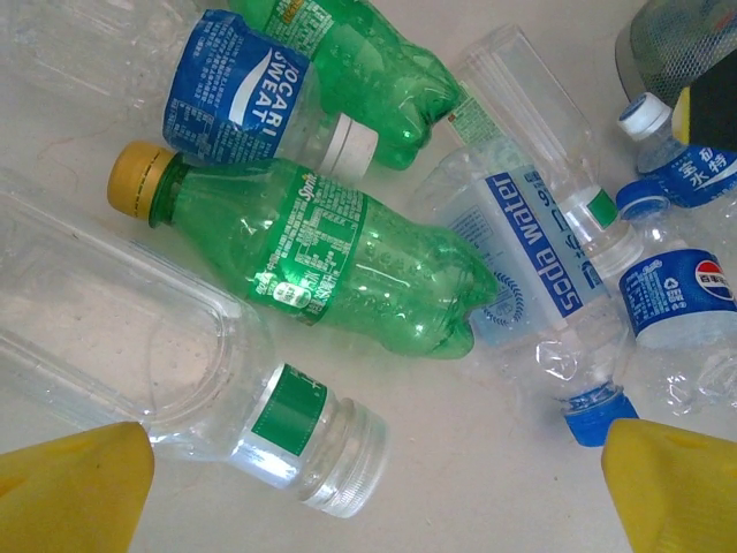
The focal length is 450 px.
After a 20 centimetres push forward along its pointing axis, is the end effector still shy of the yellow cap @ (136, 181)? True or false?

false

Give the straight-line distance between the green label @ (288, 421) and the tool tip. Roughly is fine.

7 centimetres

Is the yellow cap @ (136, 181) right of the gripper or left of it?

left

